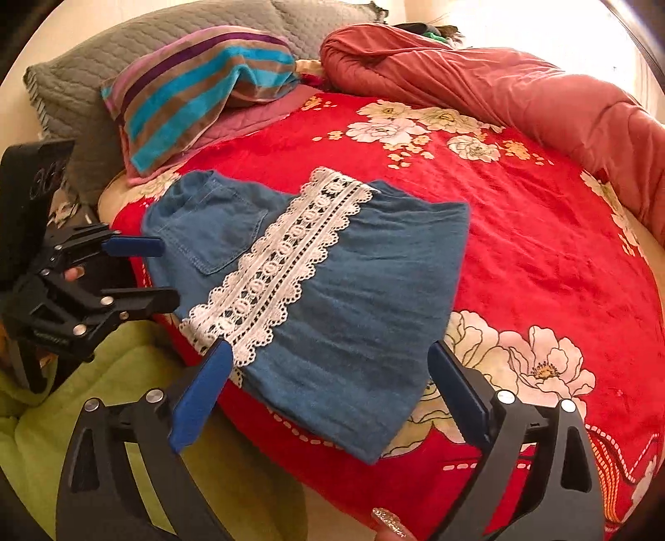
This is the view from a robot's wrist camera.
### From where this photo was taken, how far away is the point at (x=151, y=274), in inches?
8.1 in.

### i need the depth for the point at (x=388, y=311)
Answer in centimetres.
16.7 cm.

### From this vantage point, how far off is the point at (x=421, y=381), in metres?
0.138 m.

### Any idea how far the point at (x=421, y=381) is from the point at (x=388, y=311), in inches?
2.0 in.

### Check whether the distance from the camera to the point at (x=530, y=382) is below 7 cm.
Nope.

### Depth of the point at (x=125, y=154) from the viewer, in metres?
0.497 m.

